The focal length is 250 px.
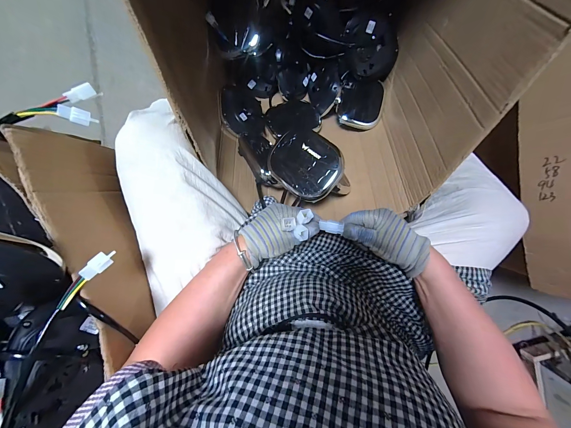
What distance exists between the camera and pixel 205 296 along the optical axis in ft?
1.052

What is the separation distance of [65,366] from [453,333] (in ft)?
1.526

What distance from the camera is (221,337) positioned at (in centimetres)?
32.9

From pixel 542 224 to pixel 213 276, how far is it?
25.32 inches

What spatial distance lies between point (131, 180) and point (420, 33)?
622mm

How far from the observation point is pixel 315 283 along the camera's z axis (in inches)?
12.68

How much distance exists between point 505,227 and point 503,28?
0.983 feet

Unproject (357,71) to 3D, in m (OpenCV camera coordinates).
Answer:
(0.176, -0.352, 0.606)

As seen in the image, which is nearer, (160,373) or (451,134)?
(160,373)

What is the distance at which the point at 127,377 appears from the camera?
0.538 feet

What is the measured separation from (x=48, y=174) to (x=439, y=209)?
601 millimetres

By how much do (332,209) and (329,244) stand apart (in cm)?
11.5

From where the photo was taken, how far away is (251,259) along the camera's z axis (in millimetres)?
347

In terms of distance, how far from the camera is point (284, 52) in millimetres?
614

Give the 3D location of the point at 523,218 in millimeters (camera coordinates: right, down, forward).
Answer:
(405, 8, 419)

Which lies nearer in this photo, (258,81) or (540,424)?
(540,424)

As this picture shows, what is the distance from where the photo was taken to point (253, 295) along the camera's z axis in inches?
13.56

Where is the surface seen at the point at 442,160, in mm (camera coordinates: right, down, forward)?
(259, -87, 404)

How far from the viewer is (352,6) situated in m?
0.536

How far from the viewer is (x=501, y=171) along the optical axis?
1.863 ft

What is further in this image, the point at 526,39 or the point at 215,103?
the point at 215,103

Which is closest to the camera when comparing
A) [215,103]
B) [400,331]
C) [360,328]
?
[360,328]

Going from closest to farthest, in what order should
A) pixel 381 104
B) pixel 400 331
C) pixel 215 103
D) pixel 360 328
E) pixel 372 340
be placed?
pixel 372 340 → pixel 360 328 → pixel 400 331 → pixel 215 103 → pixel 381 104
